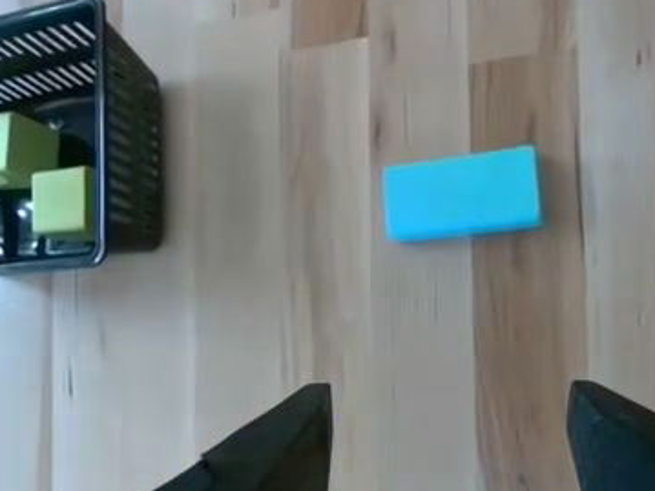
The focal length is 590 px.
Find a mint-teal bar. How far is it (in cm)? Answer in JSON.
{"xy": [458, 196], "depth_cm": 22.9}
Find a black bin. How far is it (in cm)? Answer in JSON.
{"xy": [41, 61], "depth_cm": 27.7}
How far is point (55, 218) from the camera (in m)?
0.268
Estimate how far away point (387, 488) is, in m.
0.249
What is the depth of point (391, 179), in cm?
23.7
